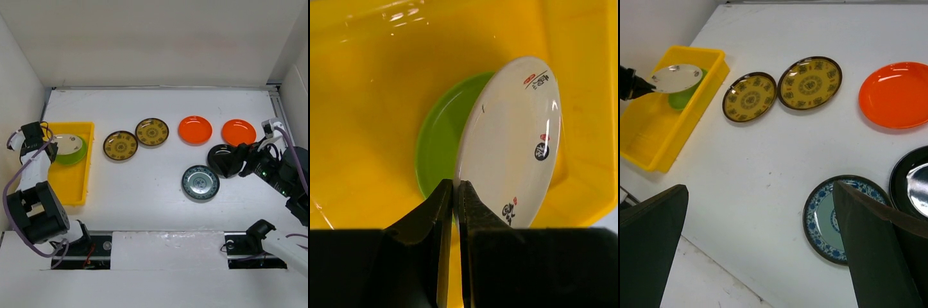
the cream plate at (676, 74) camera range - 70.4 centimeters
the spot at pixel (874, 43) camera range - 57.1 centimeters
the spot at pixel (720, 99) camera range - 68.5 centimeters
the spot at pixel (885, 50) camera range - 55.1 centimeters
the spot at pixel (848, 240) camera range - 12.2 centimeters
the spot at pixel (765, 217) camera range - 49.2 centimeters
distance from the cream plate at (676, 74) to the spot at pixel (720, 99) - 15.1 centimeters
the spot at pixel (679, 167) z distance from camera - 63.6 centimeters
